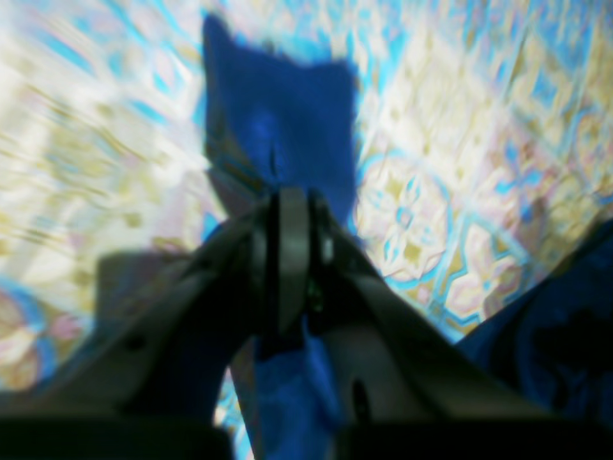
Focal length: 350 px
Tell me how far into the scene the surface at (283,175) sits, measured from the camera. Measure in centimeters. I'd say 19.8 centimeters.
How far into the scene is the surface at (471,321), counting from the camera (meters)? That's 0.255 meters.
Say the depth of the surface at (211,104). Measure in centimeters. 18.1 centimeters, roughly.
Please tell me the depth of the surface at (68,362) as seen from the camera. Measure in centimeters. That's 14.2 centimeters.
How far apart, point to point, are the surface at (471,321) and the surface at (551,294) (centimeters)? About 8.4 centimeters apart.
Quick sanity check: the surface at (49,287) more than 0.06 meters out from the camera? Yes
